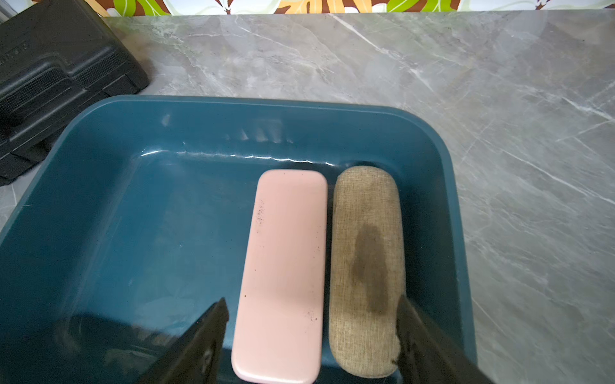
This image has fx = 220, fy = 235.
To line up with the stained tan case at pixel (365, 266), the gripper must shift right.
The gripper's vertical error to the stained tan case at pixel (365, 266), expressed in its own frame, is 4cm down.
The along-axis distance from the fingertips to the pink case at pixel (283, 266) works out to 7cm.
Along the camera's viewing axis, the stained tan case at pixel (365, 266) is 17cm out.
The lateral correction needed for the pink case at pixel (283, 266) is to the left.
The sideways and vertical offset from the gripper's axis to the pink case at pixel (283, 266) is 2cm left and 5cm down.
